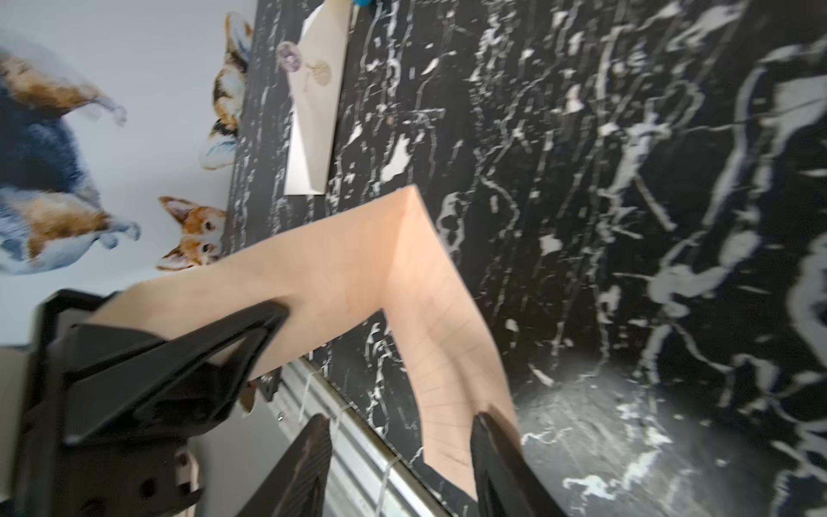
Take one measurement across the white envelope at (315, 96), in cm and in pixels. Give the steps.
Actual size ≈ 5.0 cm
Endpoints: (291, 93), (338, 100)
Size in the image = √((338 - 291)² + (100 - 93)²) = 48 px
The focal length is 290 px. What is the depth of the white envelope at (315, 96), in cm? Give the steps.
Depth = focal length · actual size / size in the image = 290 · 5.0 / 48 = 30.2 cm
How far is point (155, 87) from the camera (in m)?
0.523
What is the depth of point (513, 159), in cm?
18.8
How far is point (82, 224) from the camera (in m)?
0.518
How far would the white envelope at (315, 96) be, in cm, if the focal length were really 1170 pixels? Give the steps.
Depth = focal length · actual size / size in the image = 1170 · 5.0 / 48 = 121.9 cm
